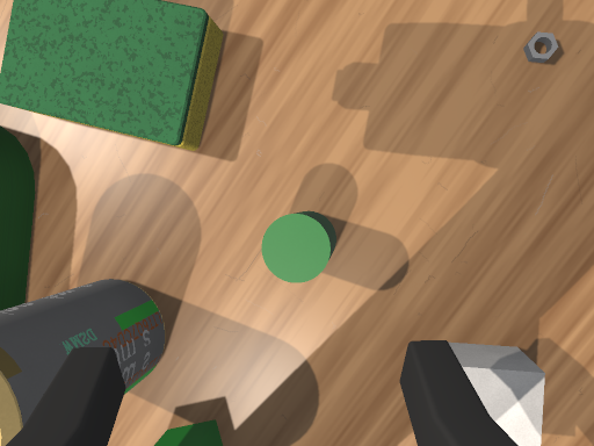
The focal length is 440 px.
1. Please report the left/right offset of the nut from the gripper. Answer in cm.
right: 14.2
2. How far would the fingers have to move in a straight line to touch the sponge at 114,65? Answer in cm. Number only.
20.2
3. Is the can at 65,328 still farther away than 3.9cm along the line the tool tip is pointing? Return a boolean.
true
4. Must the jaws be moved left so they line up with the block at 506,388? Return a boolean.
false
